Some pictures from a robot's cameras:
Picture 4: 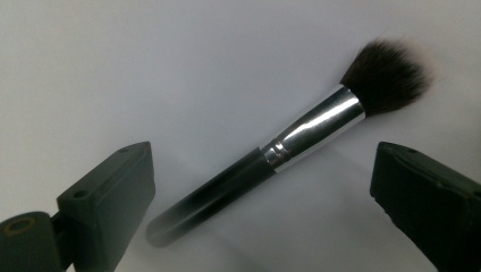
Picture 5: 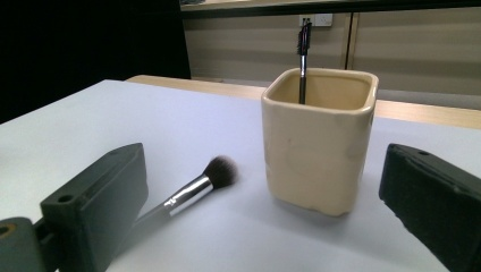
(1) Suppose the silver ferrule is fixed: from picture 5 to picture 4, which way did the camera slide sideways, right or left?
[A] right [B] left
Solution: B
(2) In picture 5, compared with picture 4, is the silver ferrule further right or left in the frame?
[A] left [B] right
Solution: A
